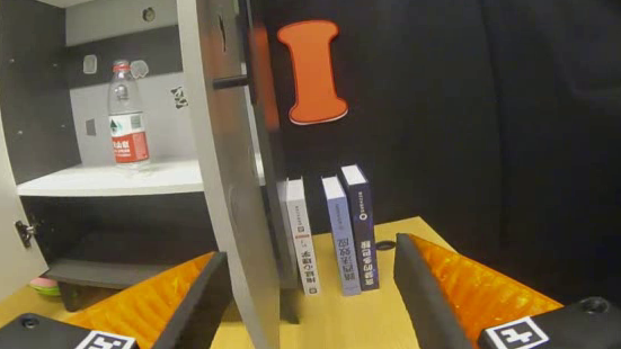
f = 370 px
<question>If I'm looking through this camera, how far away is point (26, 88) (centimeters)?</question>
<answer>The camera is 57.9 centimeters from point (26, 88).</answer>
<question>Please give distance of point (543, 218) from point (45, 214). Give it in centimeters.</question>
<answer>I'd say 130.4 centimeters.</answer>
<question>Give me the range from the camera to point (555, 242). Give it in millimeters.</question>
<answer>Its depth is about 905 millimeters.</answer>
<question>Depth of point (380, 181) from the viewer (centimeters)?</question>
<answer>Depth: 105.6 centimeters.</answer>
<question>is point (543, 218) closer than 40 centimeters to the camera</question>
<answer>Nope.</answer>
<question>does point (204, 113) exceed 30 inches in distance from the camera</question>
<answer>Nope.</answer>
